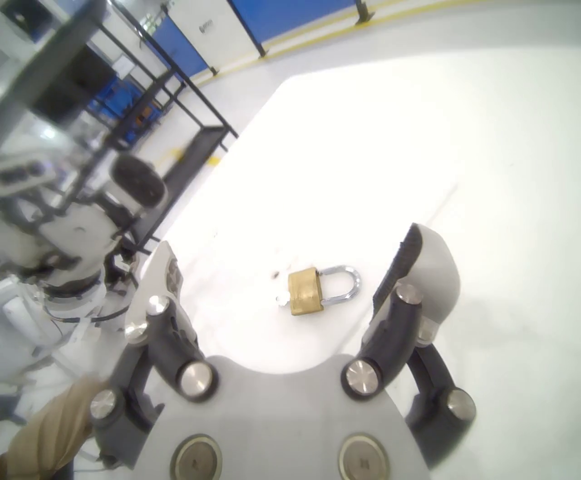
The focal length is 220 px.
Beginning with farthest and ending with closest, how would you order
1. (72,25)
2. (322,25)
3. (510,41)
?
(322,25)
(510,41)
(72,25)

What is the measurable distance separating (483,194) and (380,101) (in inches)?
8.18

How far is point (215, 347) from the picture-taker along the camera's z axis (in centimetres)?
26.5

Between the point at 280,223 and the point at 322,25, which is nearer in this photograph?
the point at 280,223

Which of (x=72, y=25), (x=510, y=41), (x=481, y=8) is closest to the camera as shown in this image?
(x=72, y=25)

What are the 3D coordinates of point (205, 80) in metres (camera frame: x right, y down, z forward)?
(-1.397, -2.542, 3.612)

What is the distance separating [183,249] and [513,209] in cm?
46.8

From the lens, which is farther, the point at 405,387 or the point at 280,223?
the point at 280,223

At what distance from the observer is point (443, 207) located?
0.202 meters

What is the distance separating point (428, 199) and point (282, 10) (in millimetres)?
2995

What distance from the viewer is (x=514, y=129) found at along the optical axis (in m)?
0.196

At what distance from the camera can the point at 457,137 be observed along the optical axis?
0.226 meters

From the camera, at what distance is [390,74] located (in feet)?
1.093

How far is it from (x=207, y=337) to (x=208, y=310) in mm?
35

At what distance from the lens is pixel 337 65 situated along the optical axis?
66.38 inches

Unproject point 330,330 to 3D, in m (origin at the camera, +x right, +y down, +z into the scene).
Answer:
(0.040, 0.094, 0.203)

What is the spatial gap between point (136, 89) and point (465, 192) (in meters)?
4.385

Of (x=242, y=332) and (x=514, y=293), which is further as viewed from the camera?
(x=242, y=332)

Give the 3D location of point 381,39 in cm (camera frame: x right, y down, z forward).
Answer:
(68.4, -138.6, 151.4)

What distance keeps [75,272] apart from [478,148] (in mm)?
418

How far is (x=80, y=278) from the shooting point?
8.57 inches

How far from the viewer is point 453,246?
18.3 cm

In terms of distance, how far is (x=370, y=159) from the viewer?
0.276 metres
